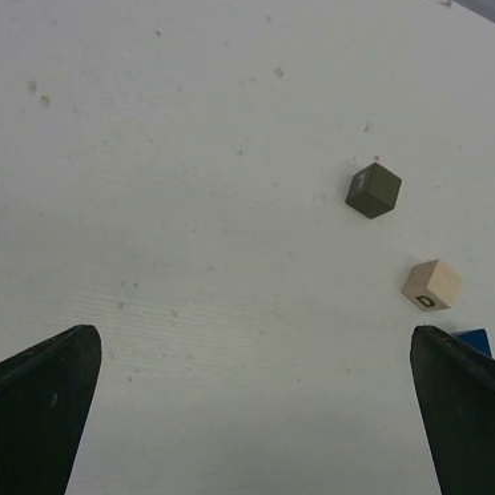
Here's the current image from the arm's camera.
State the lateral offset of the dark grey-brown cube at <374, 186> with respect to the gripper tips. No need to be exact. Reply in plain English.

For the dark grey-brown cube at <374, 186>: 85 mm right.

In the left-right direction, how far is the beige cube at <431, 286> from the fingers? No need to be exact. Reply in plain English.

For the beige cube at <431, 286>: 131 mm right.

what's the forward distance to the dark grey-brown cube at <374, 186> from the fingertips along the approach axis
No need to be exact. Reply in plain English.

241 mm from the fingertips.

What's the camera's distance to the beige cube at <431, 286>? No need to be exact. Reply in plain English.

The depth is 412 mm.

